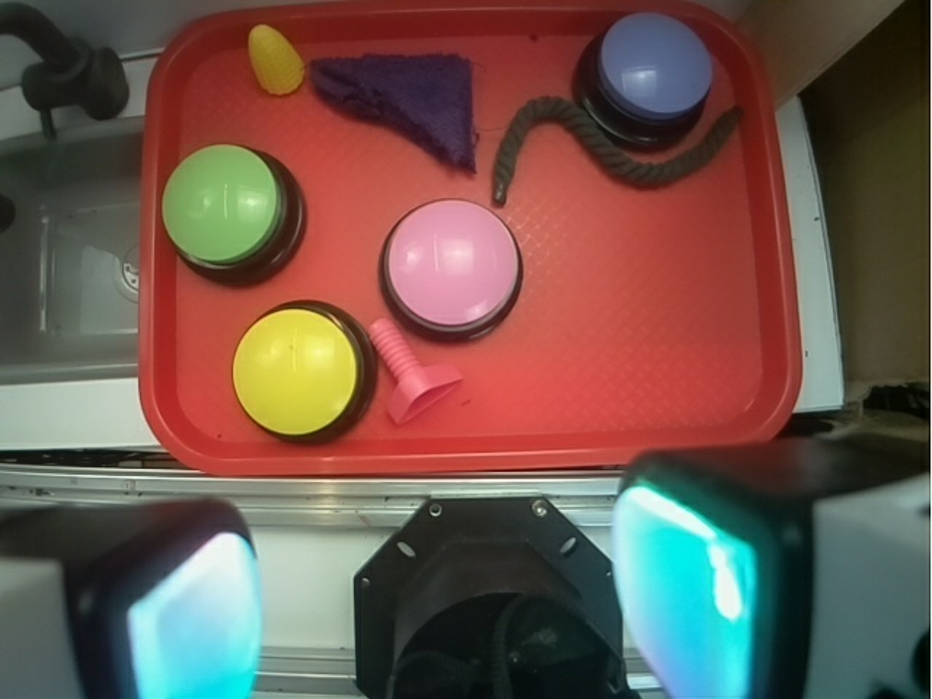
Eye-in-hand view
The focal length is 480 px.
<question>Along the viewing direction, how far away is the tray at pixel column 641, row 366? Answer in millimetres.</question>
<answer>I'd say 300 millimetres.</answer>
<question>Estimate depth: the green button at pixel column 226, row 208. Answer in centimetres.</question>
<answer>Approximately 27.2 centimetres.</answer>
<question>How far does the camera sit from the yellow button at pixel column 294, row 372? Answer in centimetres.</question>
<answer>It's roughly 26.4 centimetres from the lens.</answer>
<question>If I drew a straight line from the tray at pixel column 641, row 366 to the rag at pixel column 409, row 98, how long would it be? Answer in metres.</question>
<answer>They're about 0.221 metres apart.</answer>
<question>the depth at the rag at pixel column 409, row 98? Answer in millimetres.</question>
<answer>It's roughly 293 millimetres from the lens.</answer>
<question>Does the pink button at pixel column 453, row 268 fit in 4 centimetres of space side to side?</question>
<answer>Nope</answer>
